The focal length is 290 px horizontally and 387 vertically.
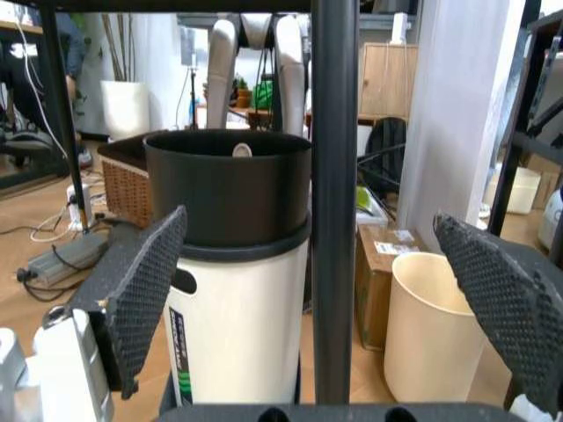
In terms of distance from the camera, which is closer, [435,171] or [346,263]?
[346,263]

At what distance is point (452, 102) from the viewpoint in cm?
77.2

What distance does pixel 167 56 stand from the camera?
2.70 metres

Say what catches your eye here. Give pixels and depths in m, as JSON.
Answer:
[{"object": "cardboard box", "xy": [383, 273], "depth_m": 0.777}, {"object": "cream bucket", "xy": [426, 326], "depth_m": 0.582}, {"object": "table leg", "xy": [333, 202], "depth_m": 0.270}]

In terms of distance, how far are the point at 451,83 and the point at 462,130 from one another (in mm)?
138

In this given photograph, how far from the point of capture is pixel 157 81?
9.151 feet

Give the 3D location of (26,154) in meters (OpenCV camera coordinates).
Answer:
(-1.756, -0.300, 1.966)

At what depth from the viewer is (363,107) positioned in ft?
6.78

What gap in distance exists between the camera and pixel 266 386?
13.69 inches

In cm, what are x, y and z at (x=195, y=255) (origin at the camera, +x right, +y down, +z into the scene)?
(-8.6, 3.4, 29.5)

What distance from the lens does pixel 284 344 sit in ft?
1.16

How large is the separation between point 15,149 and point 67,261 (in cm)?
145.0

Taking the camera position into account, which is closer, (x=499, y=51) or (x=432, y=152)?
(x=499, y=51)

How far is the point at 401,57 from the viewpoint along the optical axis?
195.3 cm

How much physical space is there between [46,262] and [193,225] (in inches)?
41.47

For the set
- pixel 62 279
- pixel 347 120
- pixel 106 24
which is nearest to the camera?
pixel 347 120

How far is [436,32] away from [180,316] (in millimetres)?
1007

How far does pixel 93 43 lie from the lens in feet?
9.22
